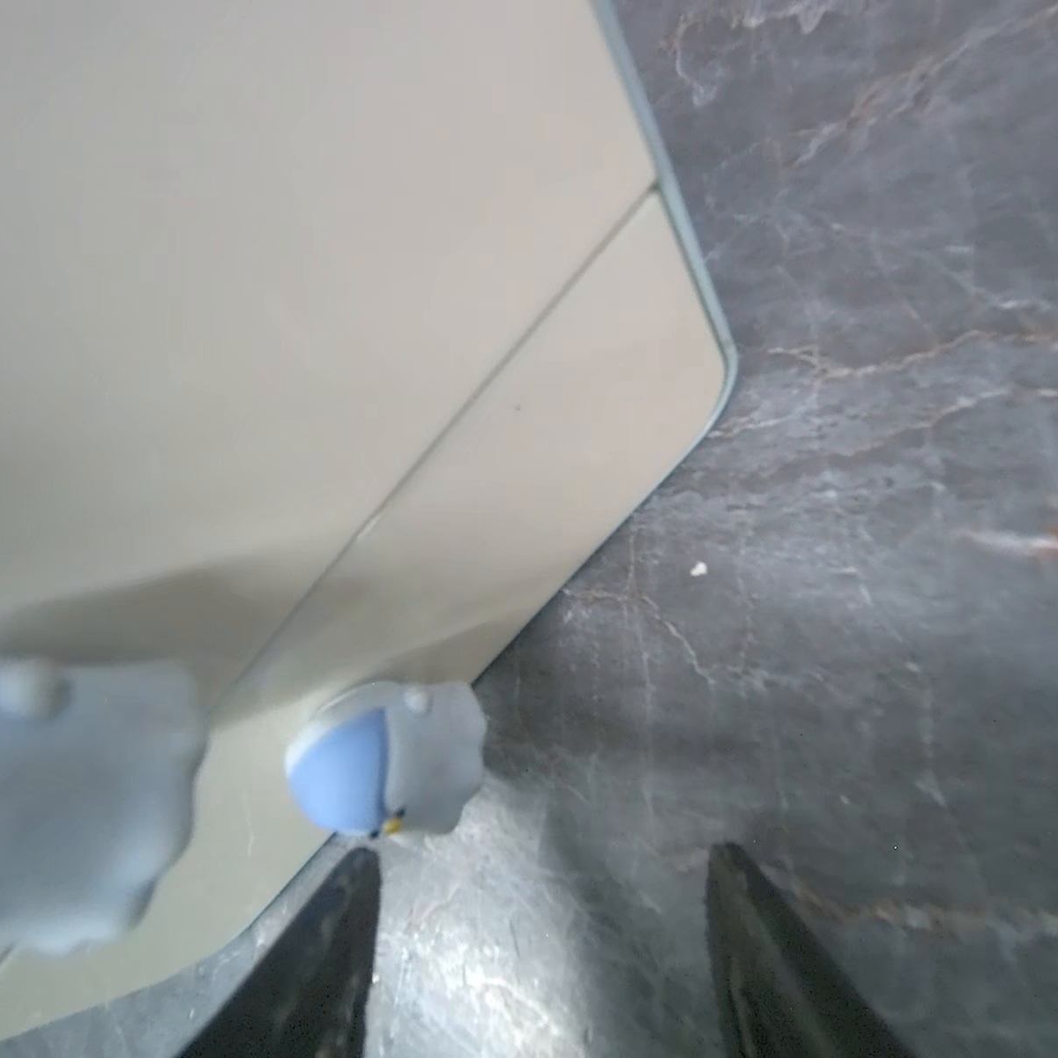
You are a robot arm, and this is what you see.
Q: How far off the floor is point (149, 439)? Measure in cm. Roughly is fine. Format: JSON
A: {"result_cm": 8}
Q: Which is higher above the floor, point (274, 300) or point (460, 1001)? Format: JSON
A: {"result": "point (274, 300)"}
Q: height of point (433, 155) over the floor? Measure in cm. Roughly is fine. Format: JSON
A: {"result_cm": 8}
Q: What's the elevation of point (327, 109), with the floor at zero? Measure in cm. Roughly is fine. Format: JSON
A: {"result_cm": 9}
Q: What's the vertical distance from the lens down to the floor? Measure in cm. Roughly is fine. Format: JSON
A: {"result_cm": 11}
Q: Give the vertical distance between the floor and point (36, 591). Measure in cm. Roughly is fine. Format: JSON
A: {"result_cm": 8}
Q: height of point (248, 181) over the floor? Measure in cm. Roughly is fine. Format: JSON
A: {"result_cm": 9}
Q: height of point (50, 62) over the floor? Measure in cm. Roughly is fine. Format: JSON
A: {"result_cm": 10}
